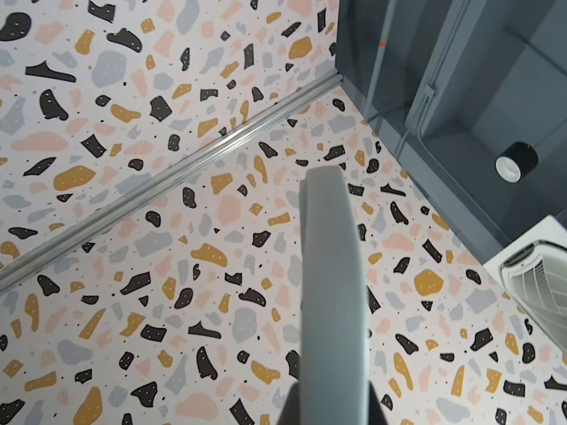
Q: Need depth of the surface at 191,265 from the camera.
A: 83.7 cm
Q: Check whether the distance from the camera to the surface at 403,367 is below 200 cm.
A: yep
Q: Depth to the surface at 542,33, please.
A: 228.0 cm
